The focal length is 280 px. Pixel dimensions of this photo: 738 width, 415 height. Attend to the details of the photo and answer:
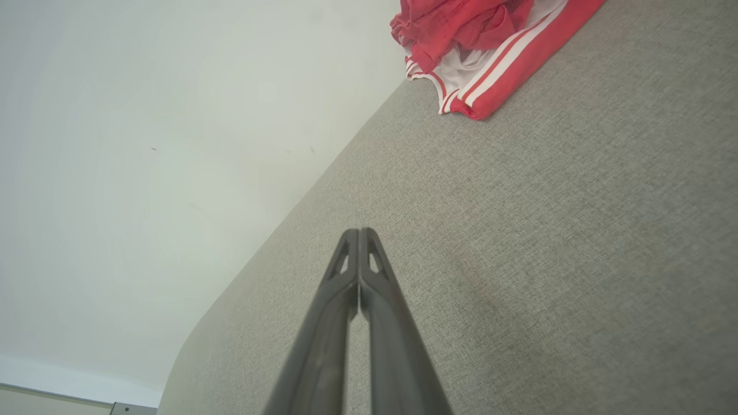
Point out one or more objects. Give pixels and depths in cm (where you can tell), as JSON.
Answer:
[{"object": "tan floor", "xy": [34, 404]}, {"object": "pale skirting", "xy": [58, 374], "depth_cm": 89.7}]

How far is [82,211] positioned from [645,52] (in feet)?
3.01

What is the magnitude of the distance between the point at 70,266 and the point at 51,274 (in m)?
0.06

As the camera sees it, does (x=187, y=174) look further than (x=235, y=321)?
Yes

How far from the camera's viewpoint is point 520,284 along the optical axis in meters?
0.14

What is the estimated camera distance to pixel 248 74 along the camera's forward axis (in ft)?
1.70

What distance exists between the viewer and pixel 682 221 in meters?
0.11

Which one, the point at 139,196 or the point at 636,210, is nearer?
the point at 636,210

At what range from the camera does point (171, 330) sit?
2.827 feet

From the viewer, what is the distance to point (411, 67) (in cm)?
36.0

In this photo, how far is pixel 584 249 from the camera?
13.2 centimetres

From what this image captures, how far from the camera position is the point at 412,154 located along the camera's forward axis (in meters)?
0.27

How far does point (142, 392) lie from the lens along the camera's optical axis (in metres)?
1.03

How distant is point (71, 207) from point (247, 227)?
0.37 m

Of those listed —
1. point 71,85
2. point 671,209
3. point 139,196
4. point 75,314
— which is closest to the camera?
point 671,209

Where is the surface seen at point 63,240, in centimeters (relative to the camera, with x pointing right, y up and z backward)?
(-71.9, -2.6, -63.9)

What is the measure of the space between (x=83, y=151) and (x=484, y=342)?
764 millimetres

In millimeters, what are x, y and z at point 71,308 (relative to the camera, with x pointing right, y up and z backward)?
(-825, -218, -752)
